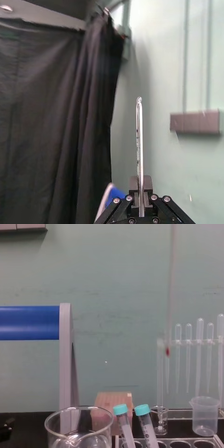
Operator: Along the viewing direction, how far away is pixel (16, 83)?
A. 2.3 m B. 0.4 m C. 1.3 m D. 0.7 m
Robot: C
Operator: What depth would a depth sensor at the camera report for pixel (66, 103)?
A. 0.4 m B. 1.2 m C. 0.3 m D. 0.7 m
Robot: B
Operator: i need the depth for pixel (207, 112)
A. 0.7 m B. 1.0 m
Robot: A
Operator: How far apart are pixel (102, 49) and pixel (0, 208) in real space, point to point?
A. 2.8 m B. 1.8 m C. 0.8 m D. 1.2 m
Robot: D
